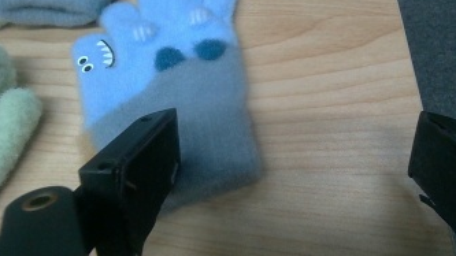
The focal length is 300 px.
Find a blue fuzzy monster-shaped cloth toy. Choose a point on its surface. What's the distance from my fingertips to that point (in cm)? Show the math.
Where the fingertips would meet: at (288, 130), depth: about 11.2 cm
Blue fuzzy monster-shaped cloth toy: at (163, 62), depth: about 12.9 cm
Forward = object depth - fingertip depth = 12.9 - 11.2 = 1.7 cm
Right of the fingertips: about -5.3 cm
Down from the fingertips: about -2.9 cm
Straight-line distance = sqrt(forward^2 + right^2 + down^2) = sqrt(1.7^2 + (-5.3)^2 + (-2.9)^2) = 6.3 cm
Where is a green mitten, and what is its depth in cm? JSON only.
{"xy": [8, 106], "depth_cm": 12.1}
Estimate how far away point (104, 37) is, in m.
0.15
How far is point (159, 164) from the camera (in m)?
0.08
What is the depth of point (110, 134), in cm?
10.5
